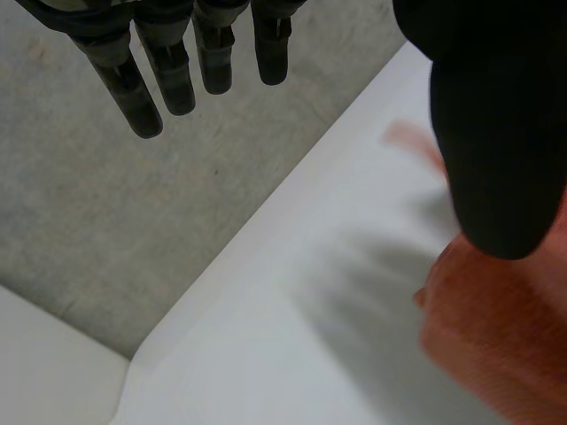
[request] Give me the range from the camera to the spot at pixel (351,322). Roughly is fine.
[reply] The spot at pixel (351,322) sits about 9 inches away.
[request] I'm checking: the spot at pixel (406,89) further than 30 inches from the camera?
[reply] no
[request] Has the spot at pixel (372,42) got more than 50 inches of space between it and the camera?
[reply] no
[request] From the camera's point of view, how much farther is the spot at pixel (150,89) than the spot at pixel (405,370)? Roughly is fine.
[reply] I'd say 15 inches.
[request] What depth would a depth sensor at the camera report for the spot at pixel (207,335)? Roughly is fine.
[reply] 16 inches.
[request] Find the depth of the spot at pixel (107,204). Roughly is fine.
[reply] It's roughly 22 inches from the lens.
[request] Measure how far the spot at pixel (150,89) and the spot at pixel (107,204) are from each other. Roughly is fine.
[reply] Roughly 8 inches in a straight line.
